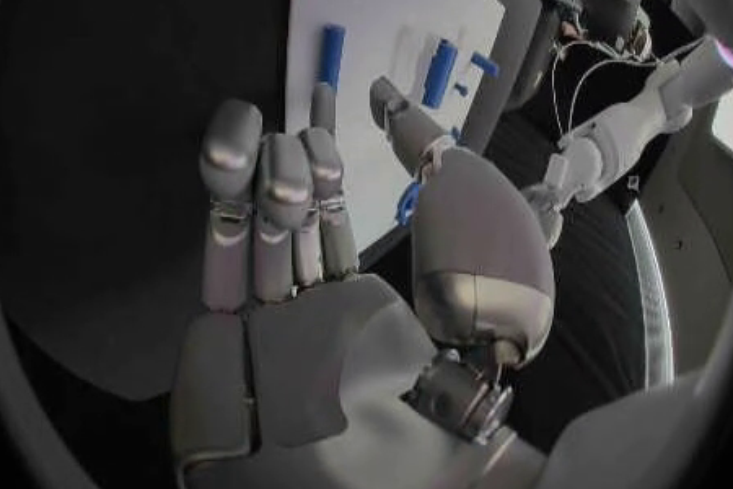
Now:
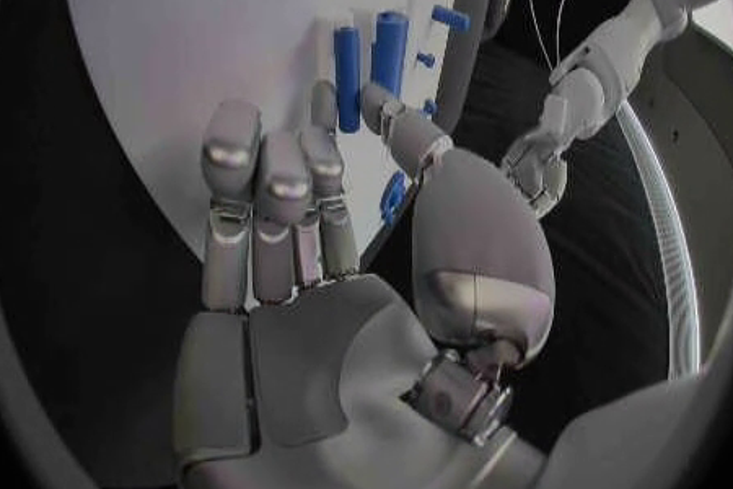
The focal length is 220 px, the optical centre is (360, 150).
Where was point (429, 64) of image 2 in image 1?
[463, 93]
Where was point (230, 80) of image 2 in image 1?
[354, 35]
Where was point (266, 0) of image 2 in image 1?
[384, 0]
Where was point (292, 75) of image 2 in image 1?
[383, 54]
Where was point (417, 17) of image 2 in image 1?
[461, 55]
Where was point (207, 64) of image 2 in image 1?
[347, 18]
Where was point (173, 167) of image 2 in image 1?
[305, 66]
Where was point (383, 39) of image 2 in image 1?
[440, 56]
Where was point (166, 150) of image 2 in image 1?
[307, 53]
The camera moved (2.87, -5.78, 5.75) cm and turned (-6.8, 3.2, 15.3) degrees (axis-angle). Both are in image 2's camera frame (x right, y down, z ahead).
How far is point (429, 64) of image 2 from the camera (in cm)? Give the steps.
Same point in image 1: (463, 93)
Lens distortion: too large to triangulate
Estimated depth ≈ 23.0 cm
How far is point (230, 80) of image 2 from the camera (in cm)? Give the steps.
Same point in image 1: (354, 35)
Lens distortion: too large to triangulate
Estimated depth ≈ 9.4 cm
